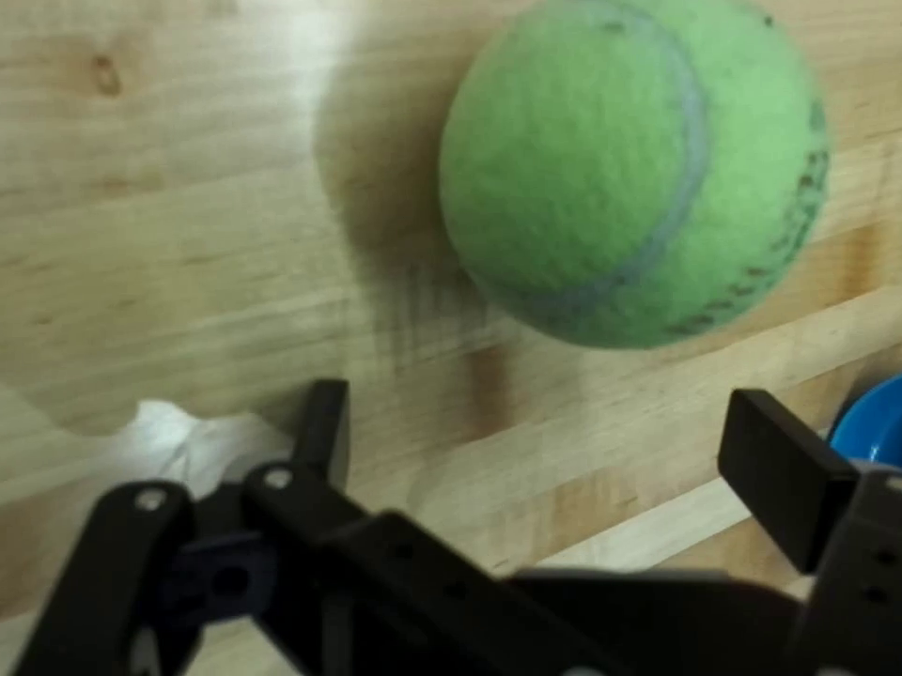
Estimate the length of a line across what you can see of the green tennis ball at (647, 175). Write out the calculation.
Real size ≈ 5.9 cm
Edges: (439, 175), (829, 175)
Size in pixels = 829 − 439 = 390 px
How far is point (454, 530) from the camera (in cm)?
18.9
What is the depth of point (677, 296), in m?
0.102
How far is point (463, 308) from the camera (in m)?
0.166
